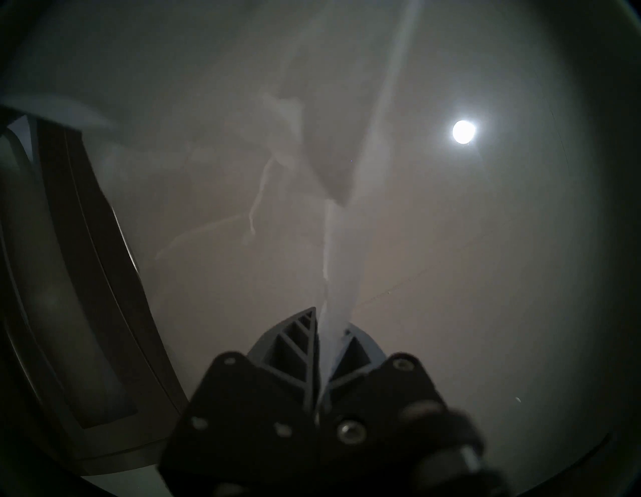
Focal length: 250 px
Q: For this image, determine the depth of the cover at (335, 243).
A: 24.2 centimeters
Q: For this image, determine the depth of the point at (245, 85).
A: 21.4 centimeters
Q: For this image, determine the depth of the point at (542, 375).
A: 36.2 centimeters
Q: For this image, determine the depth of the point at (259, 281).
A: 22.1 centimeters
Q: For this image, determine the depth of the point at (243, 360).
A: 6.6 centimeters
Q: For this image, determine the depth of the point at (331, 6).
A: 23.7 centimeters
